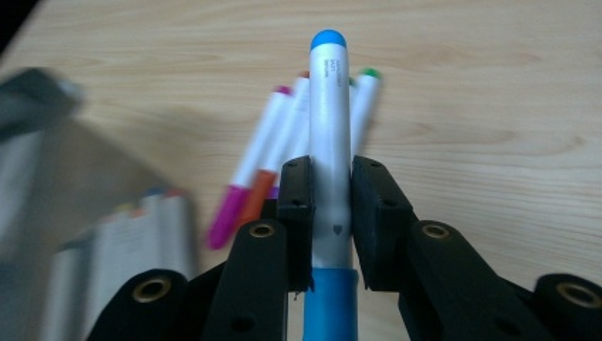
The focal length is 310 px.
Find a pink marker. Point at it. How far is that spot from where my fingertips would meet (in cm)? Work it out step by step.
Where the fingertips would meet: at (324, 188), depth: about 11.2 cm
Pink marker: at (239, 188), depth: about 22.0 cm
Forward = object depth - fingertip depth = 22.0 - 11.2 = 10.8 cm
Right of the fingertips: about -5.2 cm
Down from the fingertips: about 0.6 cm
Total distance = sqrt(forward^2 + right^2 + down^2) = sqrt(10.8^2 + (-5.2)^2 + 0.6^2) = 12.0 cm
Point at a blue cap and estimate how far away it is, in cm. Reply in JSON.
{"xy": [335, 39], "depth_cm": 11.6}
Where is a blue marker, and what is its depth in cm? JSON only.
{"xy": [331, 301], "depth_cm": 8.6}
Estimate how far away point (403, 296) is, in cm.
7.3
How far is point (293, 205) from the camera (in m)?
0.078
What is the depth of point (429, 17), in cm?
24.0
